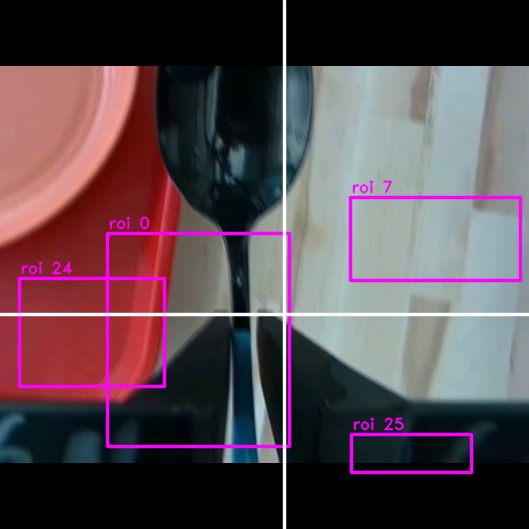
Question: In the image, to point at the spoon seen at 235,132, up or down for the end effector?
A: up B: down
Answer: A: up

